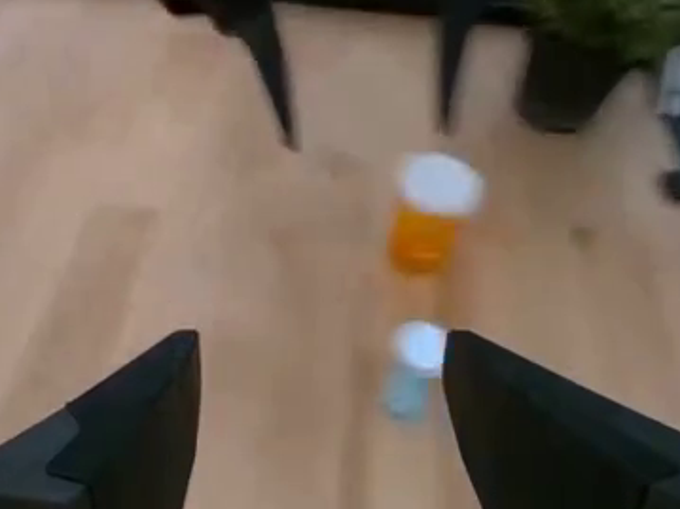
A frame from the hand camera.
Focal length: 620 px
### How far back from the lens is the spot at [476, 407] in cm? Digits only.
9.4

### Tell me the distance from the viewpoint to the spot at [321, 40]. Report lengths in cm. Digits only.
55.9

### Quick one: depth of the spot at [156, 23] in cm? Digits only.
55.0

### Check: the spot at [518, 19] nearer than 100 centimeters to camera? Answer yes or no.
yes

### Where along the depth axis is the spot at [57, 305], counting from the camera in cm? Digits only.
35.2

### How much distance separates the camera from the spot at [214, 277] in cm? Digits only.
38.0

### how far away is the spot at [25, 333] from the spot at [214, 277]
Report lengths in cm. Digits only.
11.7

